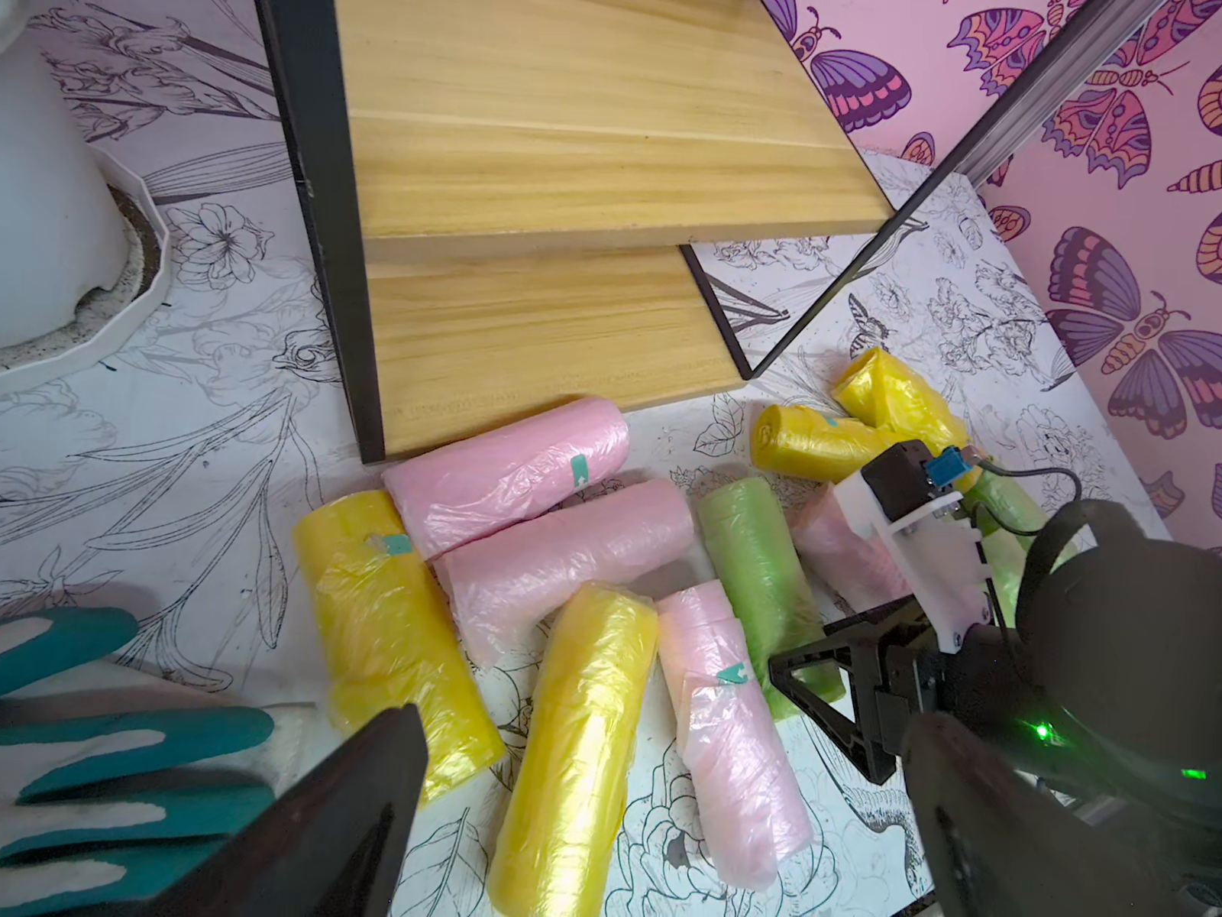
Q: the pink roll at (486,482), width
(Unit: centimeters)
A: 5.1
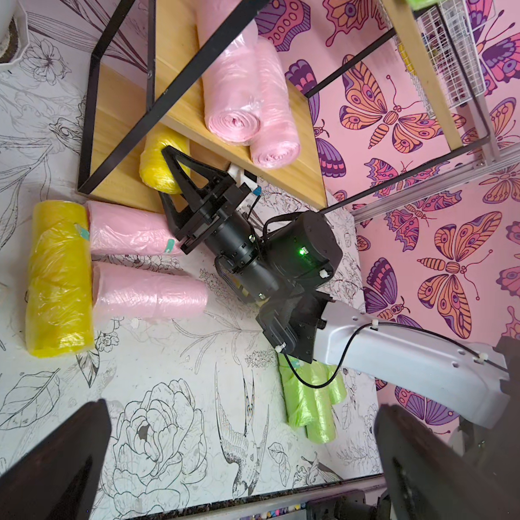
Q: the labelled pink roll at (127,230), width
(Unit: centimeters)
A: 5.1
